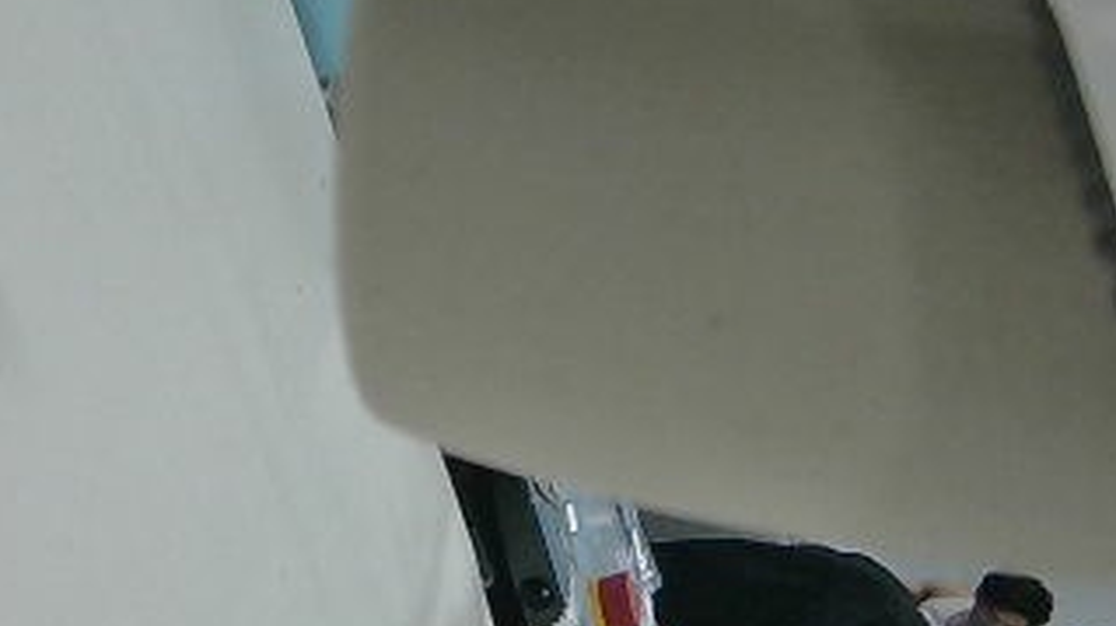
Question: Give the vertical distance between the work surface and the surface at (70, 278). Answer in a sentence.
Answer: It's 0 mm up.

